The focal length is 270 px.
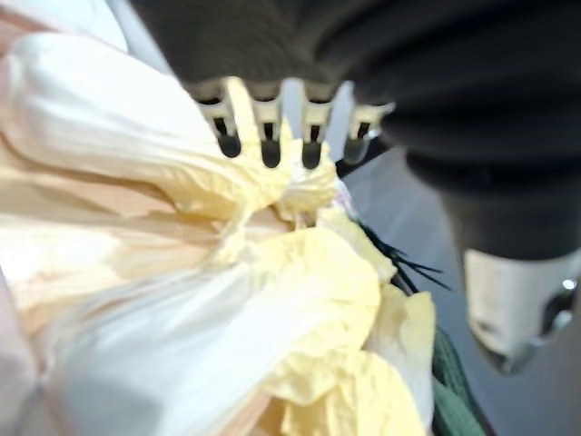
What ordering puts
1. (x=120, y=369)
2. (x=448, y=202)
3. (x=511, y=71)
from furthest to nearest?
(x=120, y=369), (x=448, y=202), (x=511, y=71)

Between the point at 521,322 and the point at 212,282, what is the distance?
0.112m

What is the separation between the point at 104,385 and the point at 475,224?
0.392 ft

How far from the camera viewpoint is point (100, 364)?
0.297 feet

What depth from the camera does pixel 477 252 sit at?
0.240 feet

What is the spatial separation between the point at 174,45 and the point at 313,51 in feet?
0.107

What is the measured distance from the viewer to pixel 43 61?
116mm

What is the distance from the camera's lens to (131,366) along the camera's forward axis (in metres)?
0.092

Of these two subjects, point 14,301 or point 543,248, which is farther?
point 14,301

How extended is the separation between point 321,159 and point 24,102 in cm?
27.6

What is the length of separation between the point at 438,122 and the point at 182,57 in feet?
0.204

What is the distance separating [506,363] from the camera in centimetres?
11.0

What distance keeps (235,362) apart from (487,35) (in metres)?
0.116

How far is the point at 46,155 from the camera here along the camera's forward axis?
0.402 ft

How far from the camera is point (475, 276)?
0.267ft

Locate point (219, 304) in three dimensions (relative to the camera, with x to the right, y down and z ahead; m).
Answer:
(-0.031, 0.031, 0.109)

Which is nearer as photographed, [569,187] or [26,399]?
[569,187]

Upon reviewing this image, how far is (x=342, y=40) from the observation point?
0.057m

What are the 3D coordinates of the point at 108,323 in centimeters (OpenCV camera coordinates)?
(-6.8, 3.5, 9.8)

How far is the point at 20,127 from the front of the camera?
11.6 centimetres

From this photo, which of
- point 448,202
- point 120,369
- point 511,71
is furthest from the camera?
point 120,369

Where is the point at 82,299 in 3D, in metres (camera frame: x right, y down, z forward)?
(-0.087, 0.029, 0.110)

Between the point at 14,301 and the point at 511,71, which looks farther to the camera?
the point at 14,301
